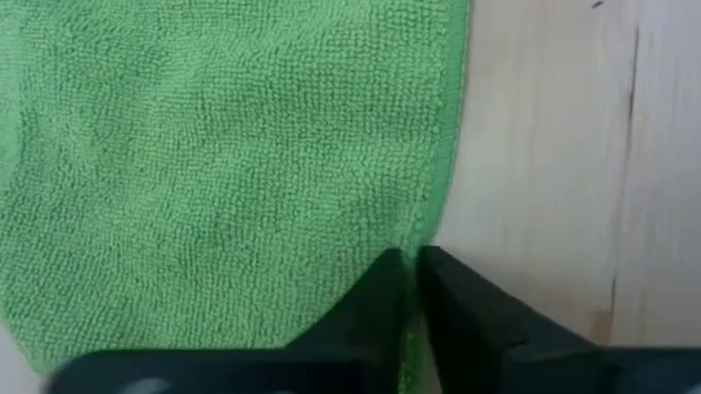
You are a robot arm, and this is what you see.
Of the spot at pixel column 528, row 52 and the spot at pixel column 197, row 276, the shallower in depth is the spot at pixel column 528, row 52.
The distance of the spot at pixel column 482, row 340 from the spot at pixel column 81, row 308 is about 114 millimetres.
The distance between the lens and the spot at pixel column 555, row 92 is 90 millimetres.
